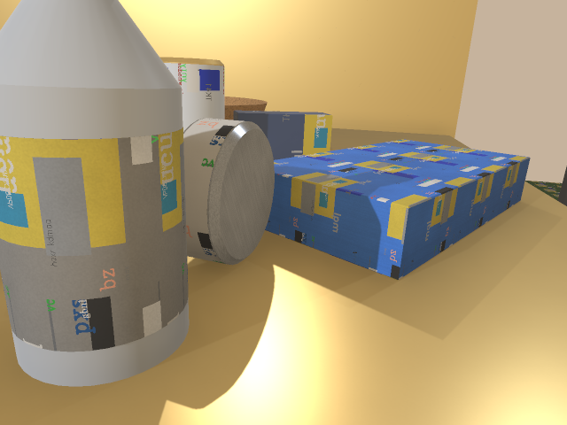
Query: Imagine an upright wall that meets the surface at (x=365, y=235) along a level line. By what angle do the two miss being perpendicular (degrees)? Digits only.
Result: 90
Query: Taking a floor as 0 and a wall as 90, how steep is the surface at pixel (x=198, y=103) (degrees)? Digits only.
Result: 90
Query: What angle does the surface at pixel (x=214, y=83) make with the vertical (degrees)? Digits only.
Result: 0
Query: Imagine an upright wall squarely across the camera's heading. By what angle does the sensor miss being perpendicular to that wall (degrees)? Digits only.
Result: 72
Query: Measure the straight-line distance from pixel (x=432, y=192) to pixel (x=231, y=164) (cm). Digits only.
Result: 13
